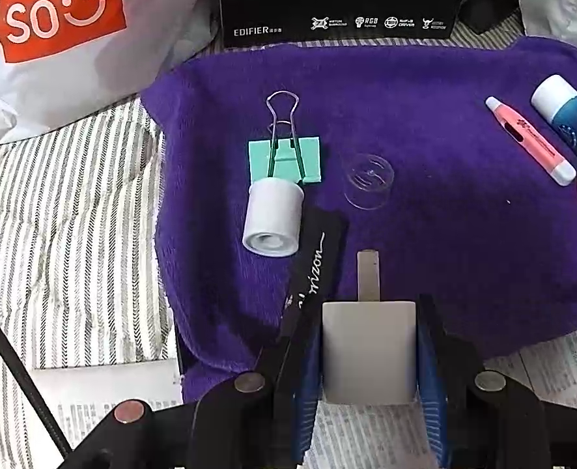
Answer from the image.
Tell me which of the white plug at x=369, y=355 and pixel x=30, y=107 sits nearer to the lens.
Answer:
white plug at x=369, y=355
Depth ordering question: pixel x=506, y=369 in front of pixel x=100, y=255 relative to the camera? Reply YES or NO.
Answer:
YES
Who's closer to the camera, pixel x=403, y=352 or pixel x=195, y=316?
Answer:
pixel x=403, y=352
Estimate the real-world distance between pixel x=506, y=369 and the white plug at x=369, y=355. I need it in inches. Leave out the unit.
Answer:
5.0
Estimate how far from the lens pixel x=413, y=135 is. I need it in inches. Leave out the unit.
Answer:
10.0
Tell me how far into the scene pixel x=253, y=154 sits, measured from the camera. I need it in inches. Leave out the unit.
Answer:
8.9
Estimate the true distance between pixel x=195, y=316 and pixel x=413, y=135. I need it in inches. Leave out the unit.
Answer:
7.1
